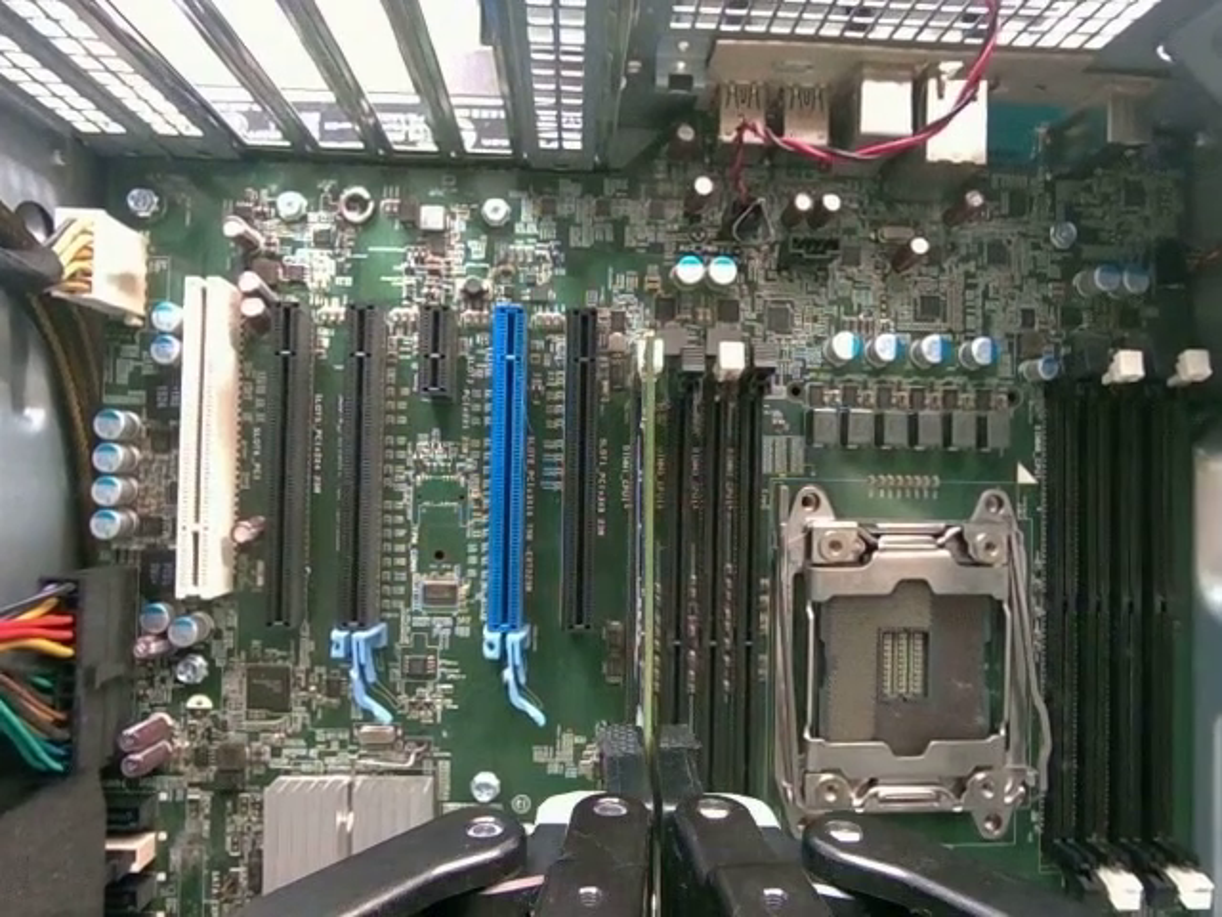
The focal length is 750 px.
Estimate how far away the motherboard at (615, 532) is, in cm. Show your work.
True span ≈ 31.5 cm
Endpoints: (106, 540), (1182, 525)
Apparent span = √((1182 − 106)² + (540 − 525)²) = 1076 px
Distance from the camera = focal length × true span / apparent span = 750 × 31.5 / 1076 = 22.0 cm
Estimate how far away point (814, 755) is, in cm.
21.3
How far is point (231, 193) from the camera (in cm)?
21.4
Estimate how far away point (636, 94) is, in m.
0.21
